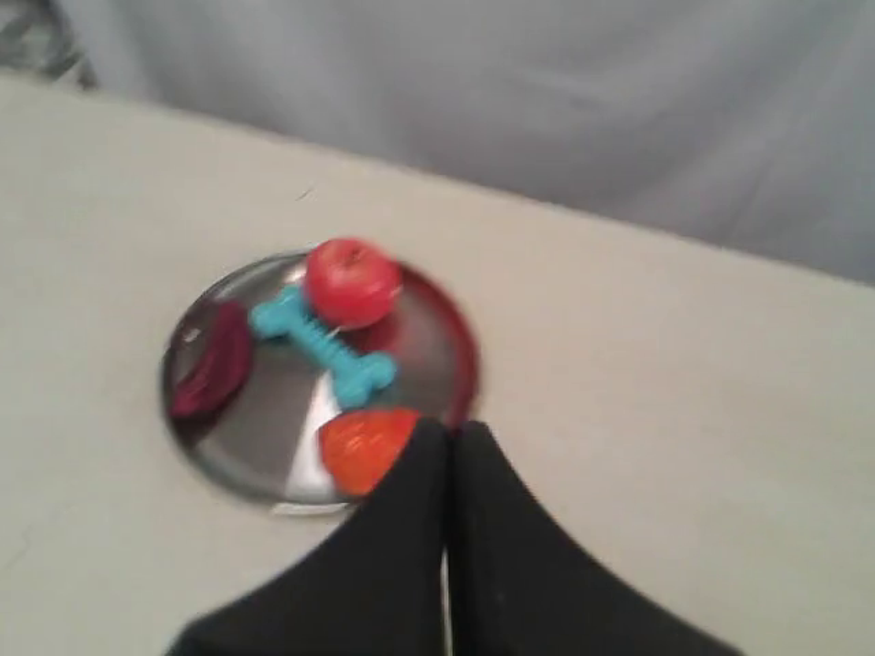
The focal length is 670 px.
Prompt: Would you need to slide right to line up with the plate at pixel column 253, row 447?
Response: no

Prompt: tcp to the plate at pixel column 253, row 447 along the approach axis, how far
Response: 35.3 centimeters ahead.

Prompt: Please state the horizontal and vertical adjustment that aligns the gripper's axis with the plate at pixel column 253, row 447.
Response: Move 13.9 centimeters to the left and 21.7 centimeters down.

